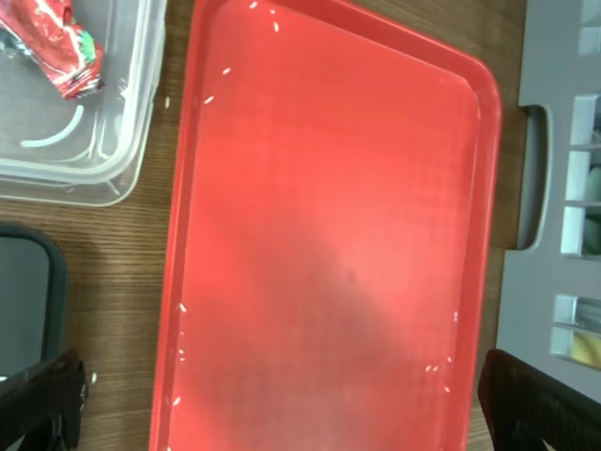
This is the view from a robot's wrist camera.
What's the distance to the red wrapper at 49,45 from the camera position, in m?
About 0.201 meters
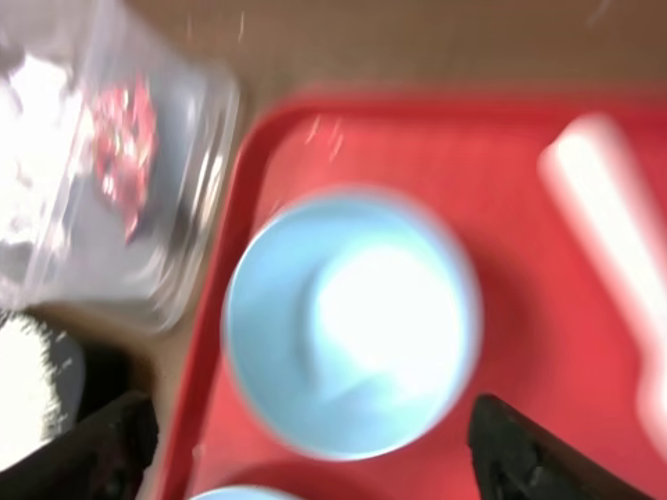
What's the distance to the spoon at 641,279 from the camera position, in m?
About 0.195 meters
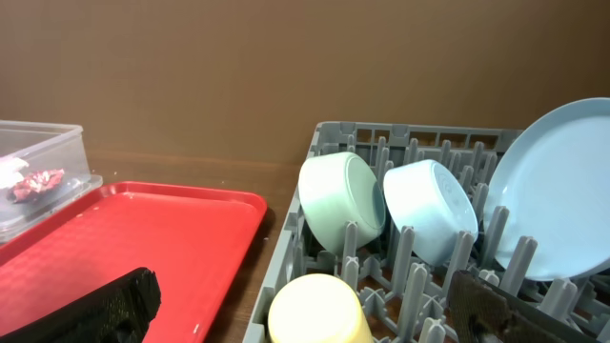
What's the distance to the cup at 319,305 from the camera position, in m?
About 0.188 meters
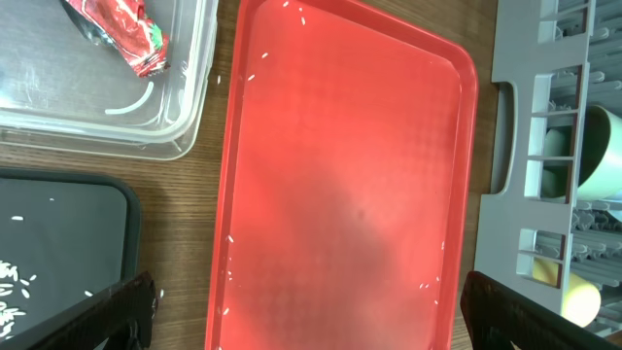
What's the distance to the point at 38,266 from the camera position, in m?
About 0.207 meters
